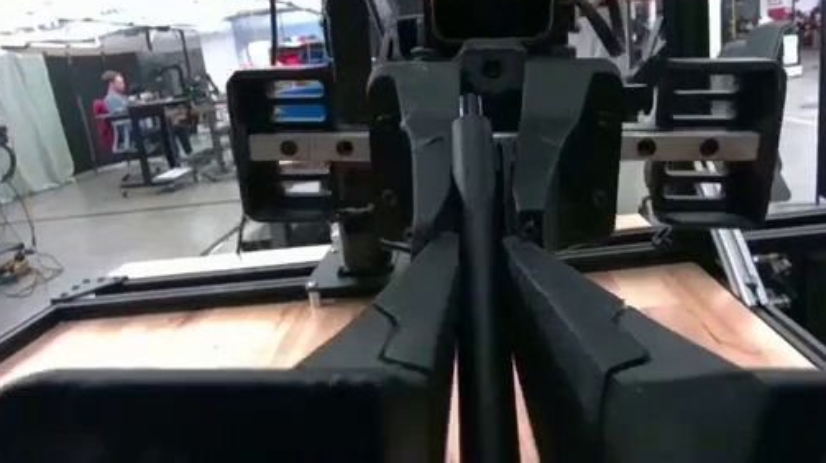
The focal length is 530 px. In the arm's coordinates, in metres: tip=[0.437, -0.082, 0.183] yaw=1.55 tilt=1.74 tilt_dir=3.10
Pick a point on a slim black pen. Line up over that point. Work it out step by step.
Slim black pen: at (481, 284)
Going straight down, the gripper lands at: (489, 264)
Error right in the image ≈ -0.002 m
Error up in the image ≈ -0.011 m
Image right, in the arm's axes = (cos(yaw), sin(yaw)) = (cos(1.55), sin(1.55)) = (0.021, 1.000)
Image up, in the arm's axes = (-sin(yaw), cos(yaw)) = (-1.000, 0.021)
Move = error right × image right + error up × image up = -0.002 × (0.021, 1.000) + (-0.011) × (-1.000, 0.021) = (0.011, -0.002) m
New position = tip + move = (0.437, -0.082) + (0.011, -0.002) = (0.448, -0.084) m
Length of the move = √(0.011² + (-0.002)²) = 0.011 m
Lined up before moving (within 0.02 m)? 0.011 < 0.02, so yes
